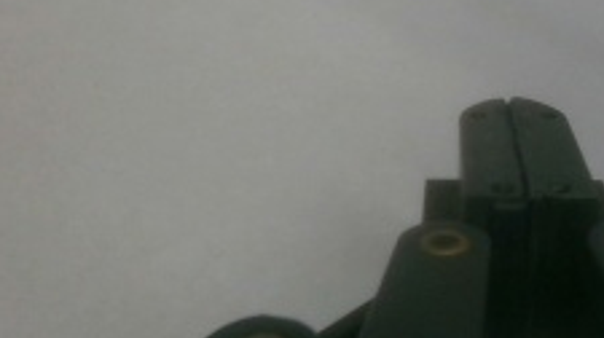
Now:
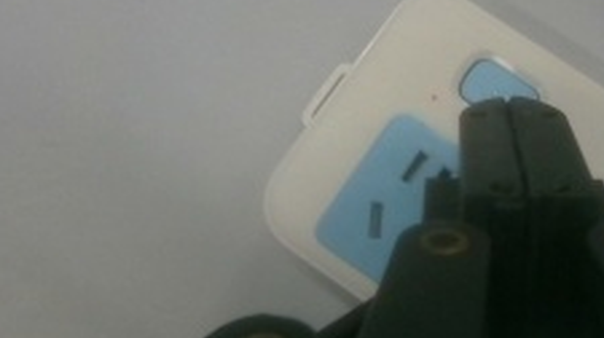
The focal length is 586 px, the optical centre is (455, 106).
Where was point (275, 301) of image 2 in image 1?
out of view
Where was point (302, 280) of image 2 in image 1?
out of view
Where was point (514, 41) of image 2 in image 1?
out of view
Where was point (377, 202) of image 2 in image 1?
out of view
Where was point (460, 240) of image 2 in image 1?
on the gripper
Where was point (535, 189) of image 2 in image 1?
on the gripper
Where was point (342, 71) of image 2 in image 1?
out of view
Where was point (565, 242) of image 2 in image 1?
on the gripper
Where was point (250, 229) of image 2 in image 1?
out of view
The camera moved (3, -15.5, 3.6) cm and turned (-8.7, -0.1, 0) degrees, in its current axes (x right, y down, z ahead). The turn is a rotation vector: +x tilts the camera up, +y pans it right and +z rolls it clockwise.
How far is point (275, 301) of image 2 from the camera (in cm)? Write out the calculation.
Match in image 1: out of view, so can't triangulate
Estimated depth ≈ 15.1 cm
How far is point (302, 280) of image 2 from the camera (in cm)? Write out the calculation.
Match in image 1: out of view, so can't triangulate
Estimated depth ≈ 15.3 cm
